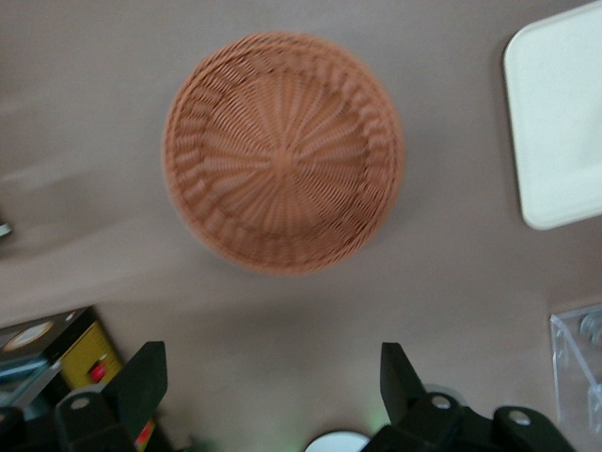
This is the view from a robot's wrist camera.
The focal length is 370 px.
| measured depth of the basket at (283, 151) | 484 millimetres |
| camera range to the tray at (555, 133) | 476 millimetres |
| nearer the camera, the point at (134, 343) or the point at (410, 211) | the point at (410, 211) |
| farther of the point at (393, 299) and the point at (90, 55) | the point at (393, 299) |
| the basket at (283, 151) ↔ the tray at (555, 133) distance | 358 millimetres |
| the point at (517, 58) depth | 446 millimetres |
